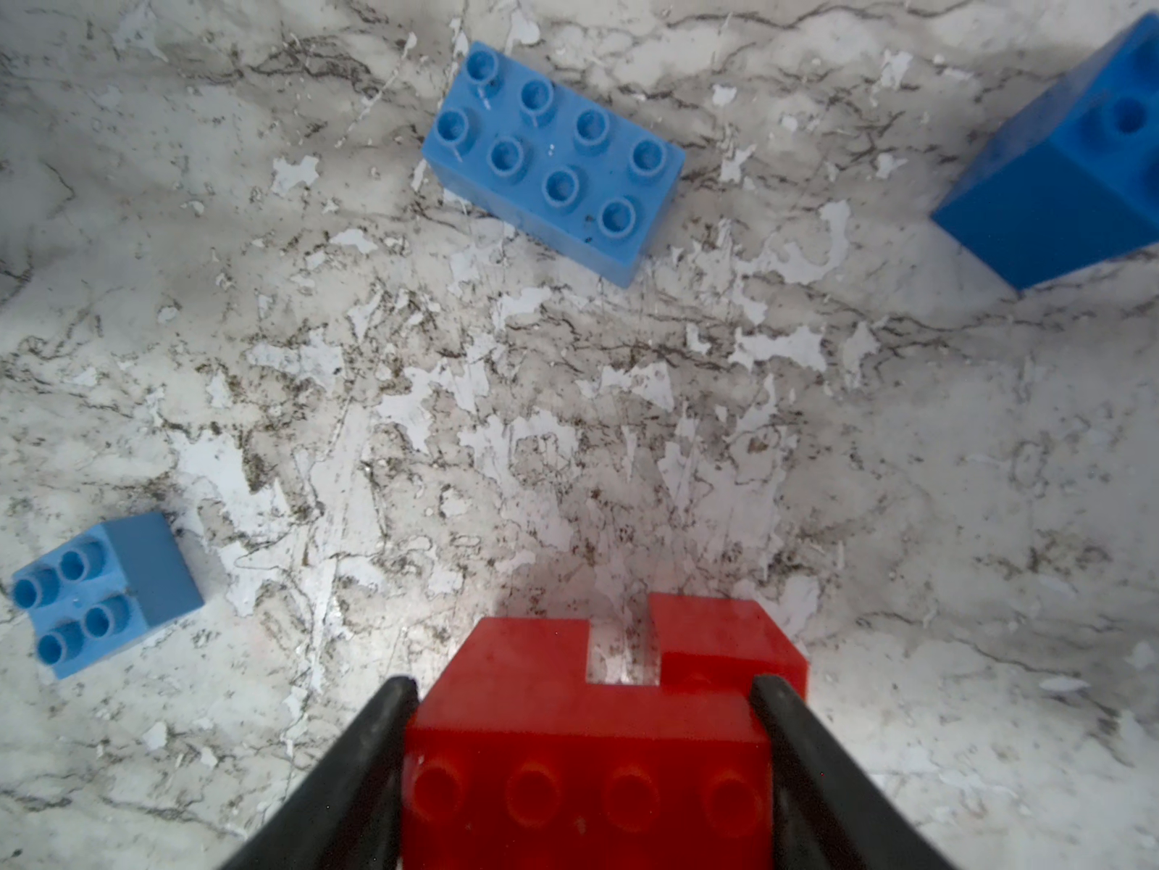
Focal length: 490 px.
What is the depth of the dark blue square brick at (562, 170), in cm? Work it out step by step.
Real size ≈ 6.2 cm
Opposite edges: (441, 106), (660, 222)
Apparent size = sqrt((660 - 441)^2 + (222 - 106)^2) = 248 px
Distance from the camera = focal length * real size / apparent size = 490 * 6.2 / 248 = 12.2 cm
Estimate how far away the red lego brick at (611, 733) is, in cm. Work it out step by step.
Real size ≈ 5.1 cm
Opposite edges: (406, 733), (764, 733)
Apparent size = 764 - 406 = 358 px
Distance from the camera = focal length * real size / apparent size = 490 * 5.1 / 358 = 7.0 cm
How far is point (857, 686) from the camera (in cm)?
14.0
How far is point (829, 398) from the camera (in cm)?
14.0
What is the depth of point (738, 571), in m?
0.142
